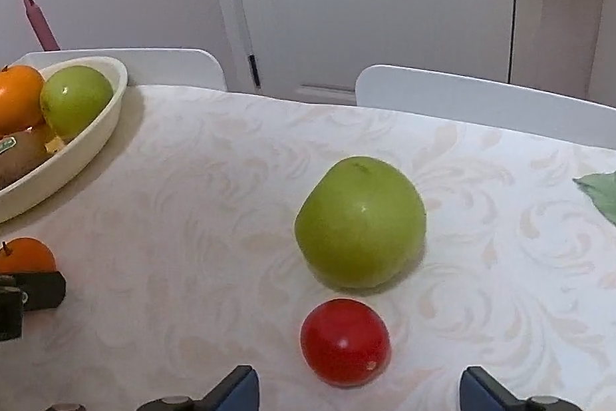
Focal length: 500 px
<question>If we moved the white tray @ 51,174 instead of the camera, which way sideways would it need to go to be horizontally centred in the photo?</question>
<answer>Right.</answer>
<question>The white tray @ 51,174: which way does the green apple @ 362,222 have to move to get there, right or left?</question>
<answer>Left.</answer>
<question>To be horizontally centred in the wrist-camera photo, does the big orange @ 7,99 need to move right or left?</question>
<answer>Right.</answer>
<question>Depth relative to the camera, the green apple @ 362,222 vs the big orange @ 7,99: closer or farther?</question>
<answer>Closer.</answer>
